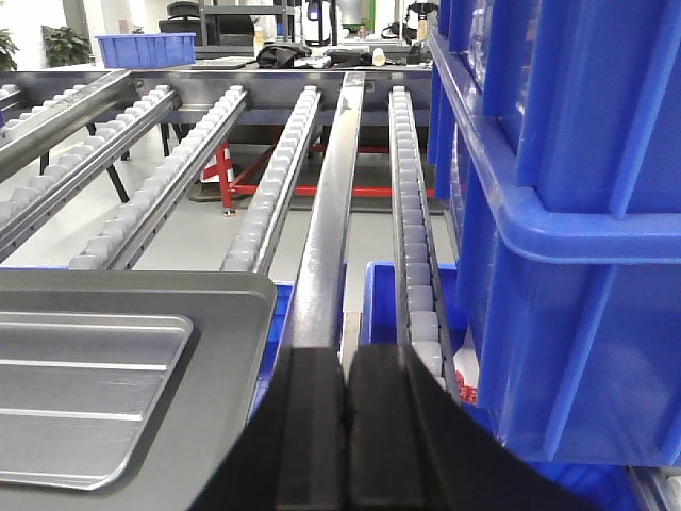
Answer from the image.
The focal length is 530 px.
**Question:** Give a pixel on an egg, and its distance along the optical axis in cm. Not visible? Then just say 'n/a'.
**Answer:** n/a

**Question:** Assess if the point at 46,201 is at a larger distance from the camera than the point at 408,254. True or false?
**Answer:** True.

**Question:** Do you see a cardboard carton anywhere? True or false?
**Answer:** False.

